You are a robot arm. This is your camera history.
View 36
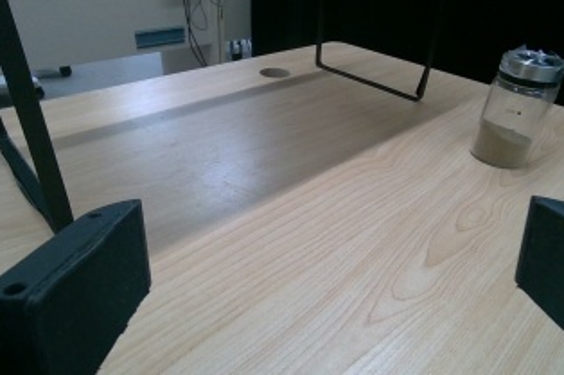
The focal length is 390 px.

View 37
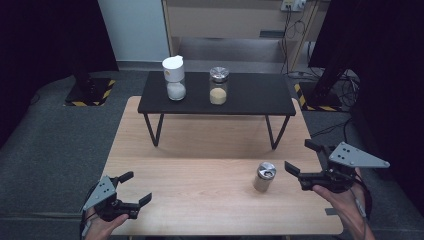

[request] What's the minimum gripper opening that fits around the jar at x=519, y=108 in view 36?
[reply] 6.0cm
